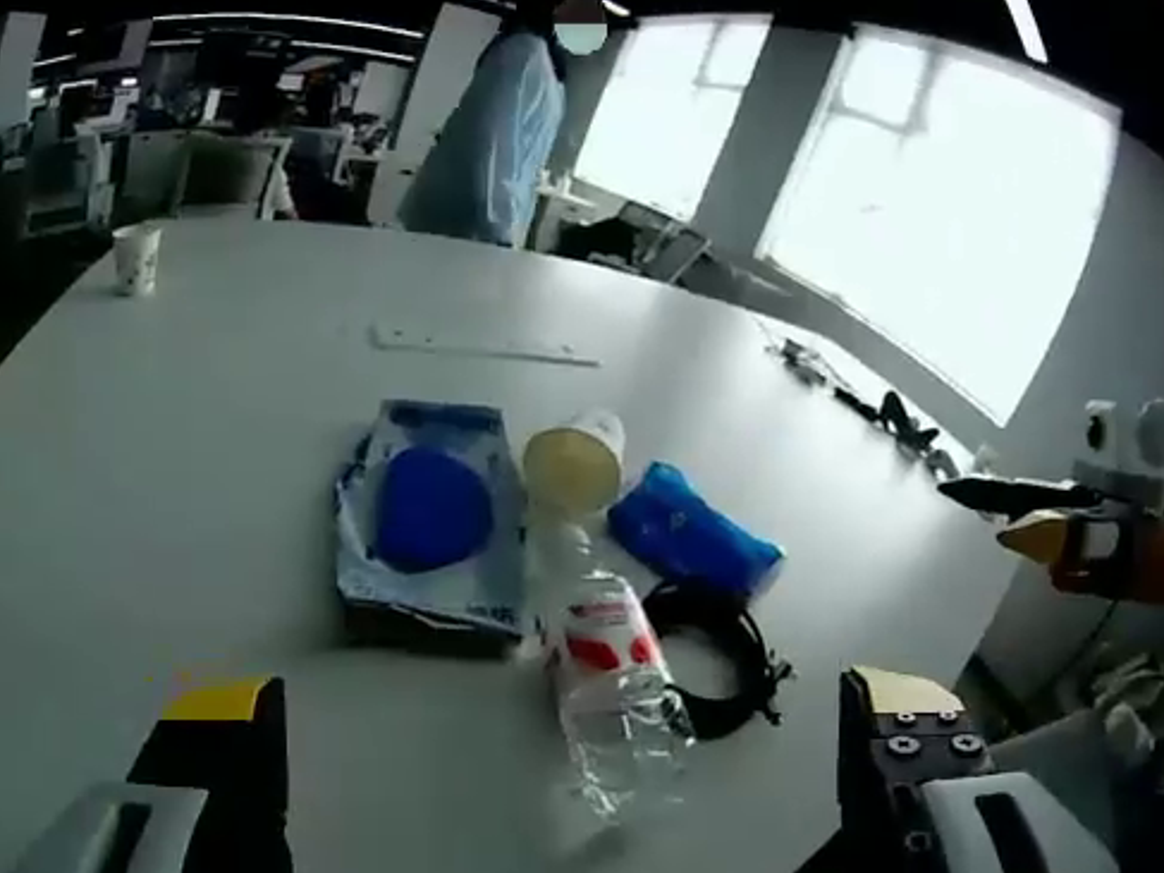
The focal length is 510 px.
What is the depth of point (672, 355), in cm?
80.9
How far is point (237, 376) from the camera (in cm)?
39.5
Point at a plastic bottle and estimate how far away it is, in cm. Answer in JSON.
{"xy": [622, 713], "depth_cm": 20.6}
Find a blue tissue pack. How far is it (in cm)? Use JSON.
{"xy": [665, 522], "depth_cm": 39.2}
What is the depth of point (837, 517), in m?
0.542
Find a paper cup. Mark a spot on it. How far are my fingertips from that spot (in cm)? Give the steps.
Where the fingertips would meet: pixel (535, 664), depth ≈ 12.4 cm
Paper cup: pixel (574, 462), depth ≈ 37.5 cm
Ahead = object depth - fingertip depth = 37.5 - 12.4 = 25.1 cm
Right of the fingertips ≈ 2.5 cm
Down from the fingertips ≈ -5.5 cm
Distance = √(ahead² + right² + down²) = √(25.1² + 2.5² + (-5.5)²) = 25.8 cm
